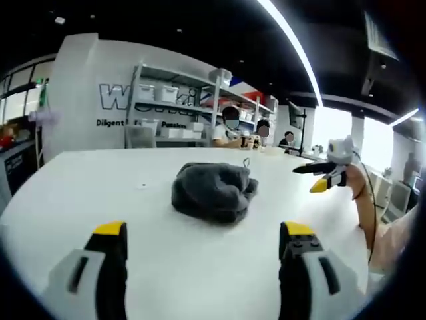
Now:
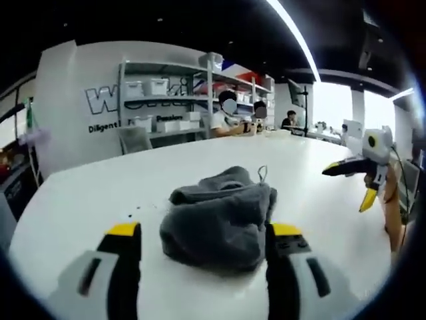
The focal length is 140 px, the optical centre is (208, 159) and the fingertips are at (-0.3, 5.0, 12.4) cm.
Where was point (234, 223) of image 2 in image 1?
[222, 179]
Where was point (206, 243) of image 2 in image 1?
[204, 188]
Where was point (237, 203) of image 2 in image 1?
[226, 169]
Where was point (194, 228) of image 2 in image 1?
[198, 177]
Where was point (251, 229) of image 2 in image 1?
[233, 188]
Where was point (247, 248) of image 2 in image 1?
[230, 194]
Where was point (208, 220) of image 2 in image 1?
[206, 173]
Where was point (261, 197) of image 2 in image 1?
[242, 171]
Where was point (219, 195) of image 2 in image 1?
[215, 163]
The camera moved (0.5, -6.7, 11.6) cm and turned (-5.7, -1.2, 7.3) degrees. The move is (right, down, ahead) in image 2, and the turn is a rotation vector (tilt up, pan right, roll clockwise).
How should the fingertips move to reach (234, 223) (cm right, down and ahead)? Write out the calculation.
Same point in image 1: (222, 179)
Lens distortion: too large to triangulate
Depth: about 15.4 cm
Right of the camera: about 3.1 cm
Down from the camera: about 7.6 cm
Offset = (right, down, depth) - fingertips = (3.1, 7.6, 15.4) - (-0.3, 5.0, 12.4) = (3.4, 2.6, 3.0) cm
Between the fingers? no
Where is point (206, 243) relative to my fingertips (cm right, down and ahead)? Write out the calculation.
Same point in image 1: (204, 188)
Lens distortion: too large to triangulate
Depth: about 13.7 cm
Right of the camera: about -0.2 cm
Down from the camera: about 9.4 cm
Offset = (right, down, depth) - fingertips = (-0.2, 9.4, 13.7) - (-0.3, 5.0, 12.4) = (0.1, 4.4, 1.3) cm
Between the fingers? no
